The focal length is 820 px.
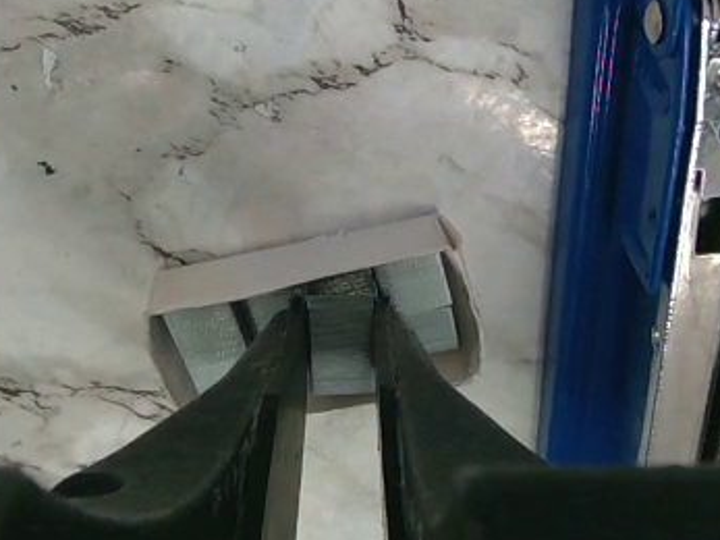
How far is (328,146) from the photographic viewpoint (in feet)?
0.460

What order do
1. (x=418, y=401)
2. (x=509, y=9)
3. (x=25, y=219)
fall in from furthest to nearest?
(x=25, y=219) > (x=509, y=9) > (x=418, y=401)

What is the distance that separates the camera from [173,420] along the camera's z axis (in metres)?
0.097

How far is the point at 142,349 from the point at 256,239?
36 mm

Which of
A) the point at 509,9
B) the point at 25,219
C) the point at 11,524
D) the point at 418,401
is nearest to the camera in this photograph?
the point at 11,524

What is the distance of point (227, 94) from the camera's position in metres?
0.135

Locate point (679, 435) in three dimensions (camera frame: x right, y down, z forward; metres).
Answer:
(0.056, 0.029, 0.144)

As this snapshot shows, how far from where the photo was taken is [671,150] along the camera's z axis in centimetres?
11.0

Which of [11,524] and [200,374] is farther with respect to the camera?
[200,374]

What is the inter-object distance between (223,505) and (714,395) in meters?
0.098

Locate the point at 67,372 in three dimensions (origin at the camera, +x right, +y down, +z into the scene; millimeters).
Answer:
(-60, 21, 169)

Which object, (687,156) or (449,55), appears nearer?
(687,156)

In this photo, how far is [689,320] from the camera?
129 mm

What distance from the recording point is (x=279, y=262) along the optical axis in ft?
0.486

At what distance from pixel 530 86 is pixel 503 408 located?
74mm

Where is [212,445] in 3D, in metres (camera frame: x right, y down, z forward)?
(-0.016, 0.019, 0.088)

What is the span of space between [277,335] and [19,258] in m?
0.056

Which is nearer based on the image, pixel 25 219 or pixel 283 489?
pixel 283 489

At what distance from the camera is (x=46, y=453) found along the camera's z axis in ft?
0.599

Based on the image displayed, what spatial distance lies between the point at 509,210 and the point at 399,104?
29mm

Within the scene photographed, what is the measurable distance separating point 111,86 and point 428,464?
86 millimetres

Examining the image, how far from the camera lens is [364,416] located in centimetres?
17.7

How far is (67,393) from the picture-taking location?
17.2cm
